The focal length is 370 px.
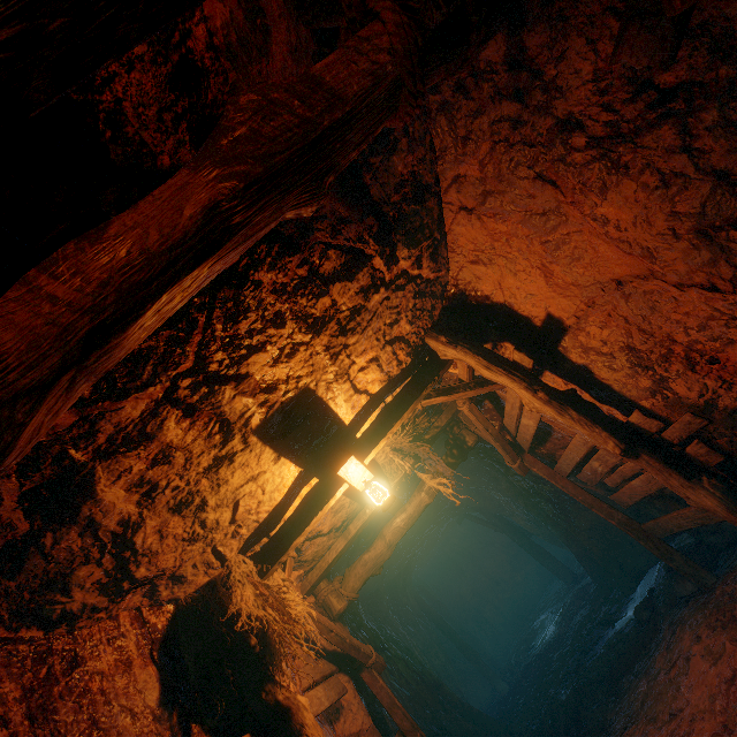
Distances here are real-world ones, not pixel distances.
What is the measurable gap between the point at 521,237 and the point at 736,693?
492 cm

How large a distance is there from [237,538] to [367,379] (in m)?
2.36

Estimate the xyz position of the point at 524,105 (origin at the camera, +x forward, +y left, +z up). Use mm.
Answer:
(2553, -1081, 1823)

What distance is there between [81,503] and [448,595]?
1906cm

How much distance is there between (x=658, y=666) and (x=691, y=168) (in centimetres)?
617

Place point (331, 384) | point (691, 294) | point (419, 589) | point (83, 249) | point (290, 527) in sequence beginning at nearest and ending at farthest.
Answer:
point (83, 249) < point (691, 294) < point (331, 384) < point (290, 527) < point (419, 589)

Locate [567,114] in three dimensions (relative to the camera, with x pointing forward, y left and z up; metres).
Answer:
(2.40, -1.30, 1.66)

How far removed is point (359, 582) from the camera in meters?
6.29

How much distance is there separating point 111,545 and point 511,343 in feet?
15.2

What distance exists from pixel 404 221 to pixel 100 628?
178 inches

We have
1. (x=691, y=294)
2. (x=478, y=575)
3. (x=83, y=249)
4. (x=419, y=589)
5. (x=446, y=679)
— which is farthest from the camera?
(x=478, y=575)

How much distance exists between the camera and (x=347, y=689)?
5.12 meters

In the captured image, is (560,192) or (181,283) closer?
(181,283)

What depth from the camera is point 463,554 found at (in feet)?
59.0

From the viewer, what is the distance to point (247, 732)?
3.44 m

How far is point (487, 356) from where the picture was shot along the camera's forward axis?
4.49m

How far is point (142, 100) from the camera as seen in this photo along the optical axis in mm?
1736

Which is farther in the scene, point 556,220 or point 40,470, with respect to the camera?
point 556,220

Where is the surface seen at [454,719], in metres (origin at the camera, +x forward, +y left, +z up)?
(7.64, -1.78, -7.27)

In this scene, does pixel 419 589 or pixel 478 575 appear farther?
pixel 478 575

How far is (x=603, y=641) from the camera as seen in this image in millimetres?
6973

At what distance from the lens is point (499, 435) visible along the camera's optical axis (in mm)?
6066

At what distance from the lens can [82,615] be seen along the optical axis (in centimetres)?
296
